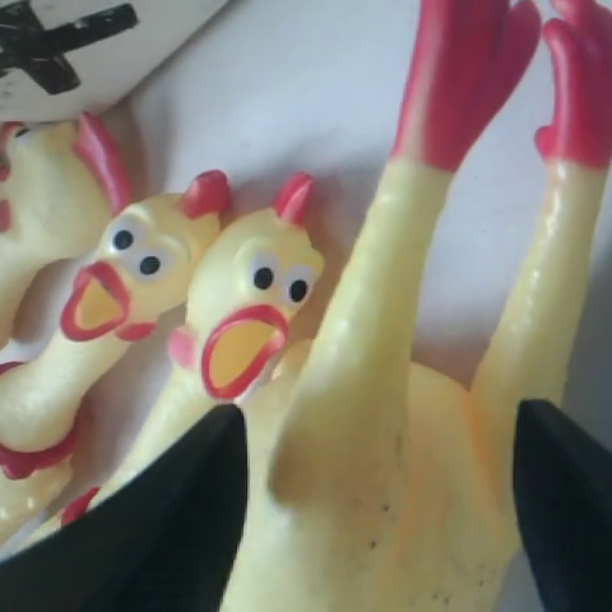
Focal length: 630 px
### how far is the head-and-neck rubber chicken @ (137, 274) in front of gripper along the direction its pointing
9.0 cm

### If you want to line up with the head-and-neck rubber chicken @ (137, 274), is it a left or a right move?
left

